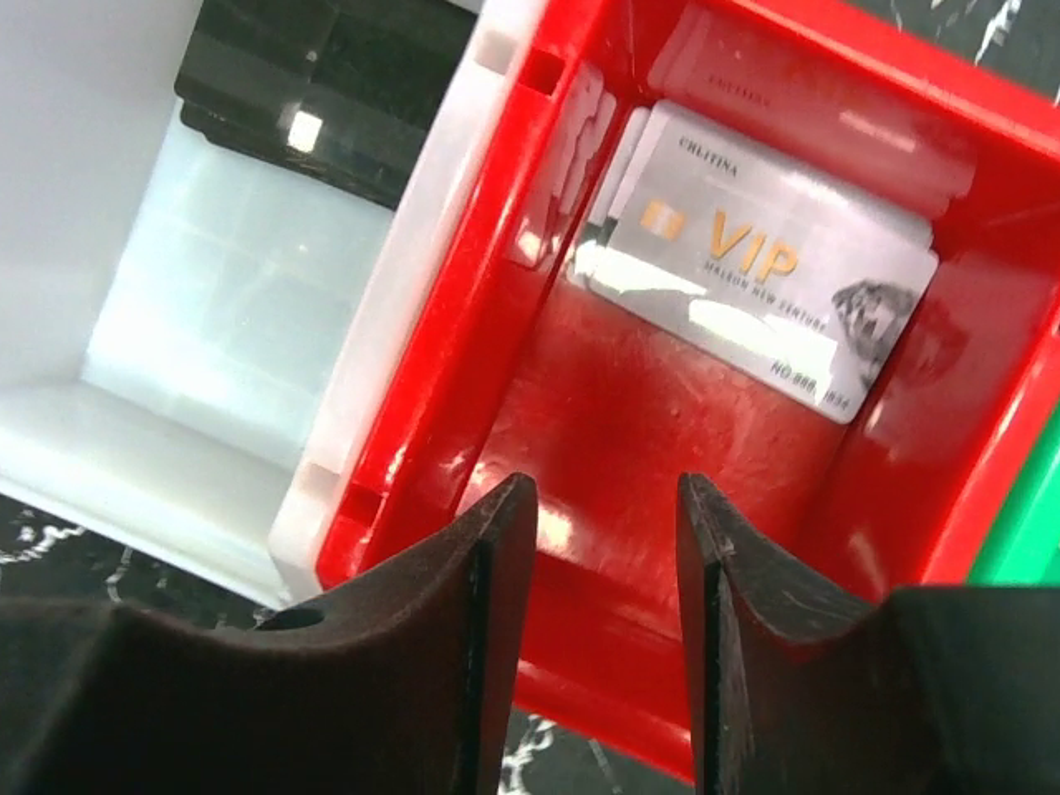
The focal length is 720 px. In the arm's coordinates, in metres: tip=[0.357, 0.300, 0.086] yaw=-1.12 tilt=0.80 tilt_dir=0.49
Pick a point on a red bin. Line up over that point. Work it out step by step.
Red bin: pixel (547, 388)
Going straight down, the gripper lands at: (620, 446)
Offset right in the picture ~ -0.020 m
Offset up in the picture ~ 0.018 m
Picture right, in the arm's axes = (cos(yaw), sin(yaw)) = (cos(-1.12), sin(-1.12)) = (0.436, -0.900)
Picture up, in the arm's axes = (-sin(yaw), cos(yaw)) = (0.900, 0.436)
Move = offset right * picture right + offset up * picture up = -0.020 * (0.436, -0.900) + 0.018 * (0.900, 0.436) = (0.007, 0.026) m
Target = tip + move = (0.357, 0.300) + (0.007, 0.026) = (0.364, 0.326) m
Distance to move = sqrt(0.007**2 + 0.026**2) = 0.027 m
Already lined up (within 0.02 m)? 0.027 >= 0.02, so no
